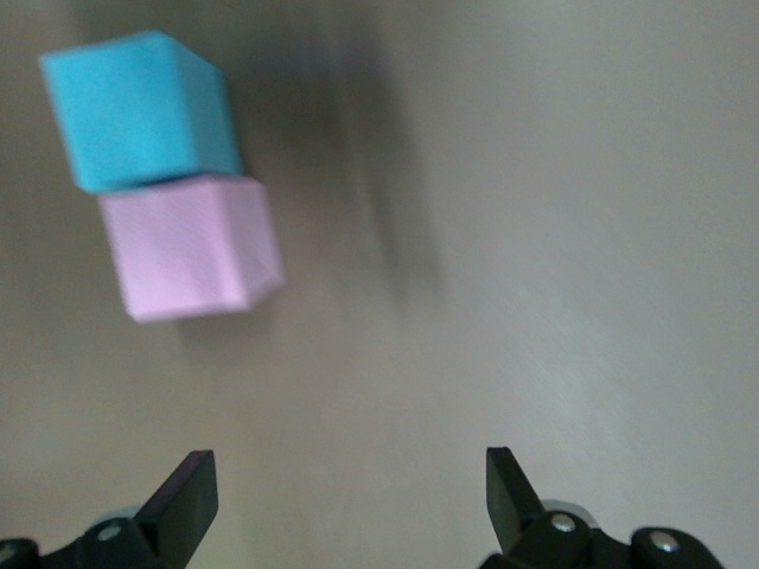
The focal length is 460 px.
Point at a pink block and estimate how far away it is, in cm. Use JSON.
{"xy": [193, 242], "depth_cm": 21.3}
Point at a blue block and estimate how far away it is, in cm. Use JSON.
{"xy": [140, 107], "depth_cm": 21.0}
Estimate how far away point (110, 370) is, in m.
0.31
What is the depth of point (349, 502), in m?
0.30
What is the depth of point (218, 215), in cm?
21.1
